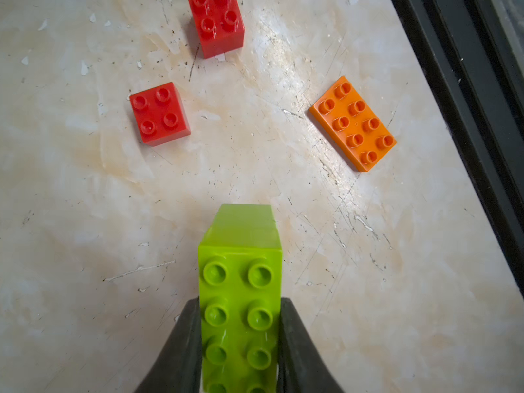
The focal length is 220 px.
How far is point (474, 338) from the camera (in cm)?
18.3
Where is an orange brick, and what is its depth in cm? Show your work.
Pixel: (341, 111)
Endpoints: (334, 140), (371, 110)
Apparent size = sqrt((371 - 334)^2 + (140 - 110)^2) = 48 px
True size: about 3.4 cm
Distance from the camera = focal length * true size / apparent size = 220 * 3.4 / 48 = 15.6 cm
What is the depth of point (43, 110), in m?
0.166
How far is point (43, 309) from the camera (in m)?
0.172
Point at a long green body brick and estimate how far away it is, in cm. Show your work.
Pixel: (240, 254)
Endpoints: (199, 298), (280, 298)
Apparent size = 280 - 199 = 81 px
True size: about 2.9 cm
Distance from the camera = focal length * true size / apparent size = 220 * 2.9 / 81 = 7.9 cm
